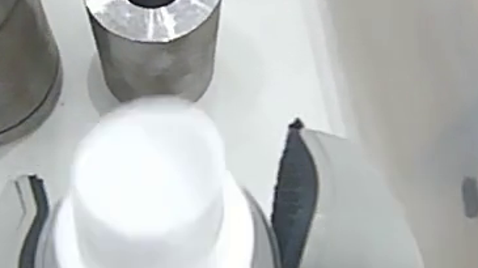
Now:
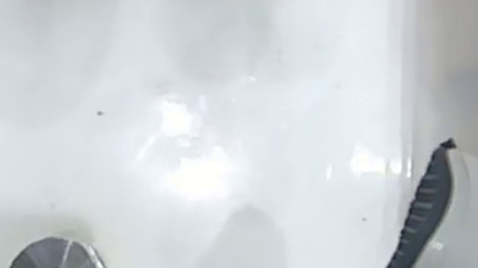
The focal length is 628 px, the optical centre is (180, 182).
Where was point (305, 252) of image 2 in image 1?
out of view
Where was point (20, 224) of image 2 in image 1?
out of view
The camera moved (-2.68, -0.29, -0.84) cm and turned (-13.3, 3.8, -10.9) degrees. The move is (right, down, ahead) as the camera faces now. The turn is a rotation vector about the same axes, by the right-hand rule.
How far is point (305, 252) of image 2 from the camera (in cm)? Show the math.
Match in image 1: out of view, so can't triangulate
Estimated depth: about 20.3 cm
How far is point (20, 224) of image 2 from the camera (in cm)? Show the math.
Match in image 1: out of view, so can't triangulate
Estimated depth: about 19.5 cm
